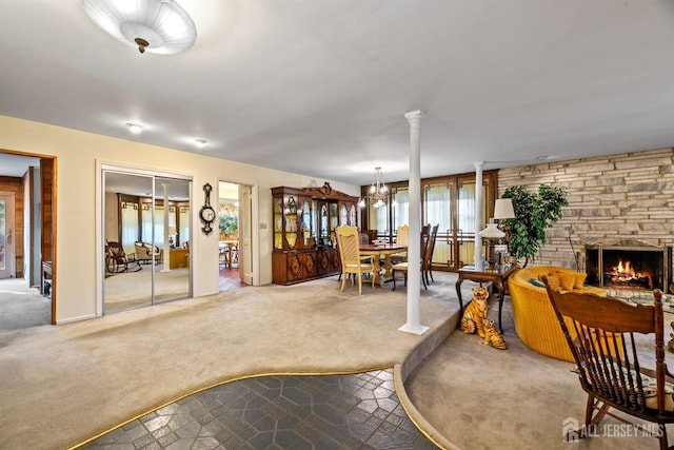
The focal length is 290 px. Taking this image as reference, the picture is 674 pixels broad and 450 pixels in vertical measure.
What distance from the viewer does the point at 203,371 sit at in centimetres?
234

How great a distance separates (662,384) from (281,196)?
5445 millimetres

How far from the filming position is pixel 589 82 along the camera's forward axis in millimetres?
2596

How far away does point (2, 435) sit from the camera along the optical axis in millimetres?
1647

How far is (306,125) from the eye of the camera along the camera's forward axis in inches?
143

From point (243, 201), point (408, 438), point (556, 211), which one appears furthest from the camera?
point (243, 201)

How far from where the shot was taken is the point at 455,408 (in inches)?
84.2

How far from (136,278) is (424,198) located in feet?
20.9

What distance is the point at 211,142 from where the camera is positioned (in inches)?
168

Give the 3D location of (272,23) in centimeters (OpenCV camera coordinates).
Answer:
(-41, -126, 182)

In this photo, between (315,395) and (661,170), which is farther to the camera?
(661,170)

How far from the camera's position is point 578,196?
5496mm

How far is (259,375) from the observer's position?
229cm

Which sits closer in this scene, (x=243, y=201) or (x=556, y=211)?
(x=556, y=211)

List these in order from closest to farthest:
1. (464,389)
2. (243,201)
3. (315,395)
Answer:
1. (315,395)
2. (464,389)
3. (243,201)

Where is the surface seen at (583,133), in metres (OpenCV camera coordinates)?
(3.43, -1.27, 4.03)

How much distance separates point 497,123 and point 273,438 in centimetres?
396

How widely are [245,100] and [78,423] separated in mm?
2773

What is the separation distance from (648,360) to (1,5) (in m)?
5.69

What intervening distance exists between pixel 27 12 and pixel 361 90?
227cm

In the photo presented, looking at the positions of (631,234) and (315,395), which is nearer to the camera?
(315,395)

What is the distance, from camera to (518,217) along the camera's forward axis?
4.82 m

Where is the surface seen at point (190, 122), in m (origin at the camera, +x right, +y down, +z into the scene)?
(-1.75, -1.22, 3.46)
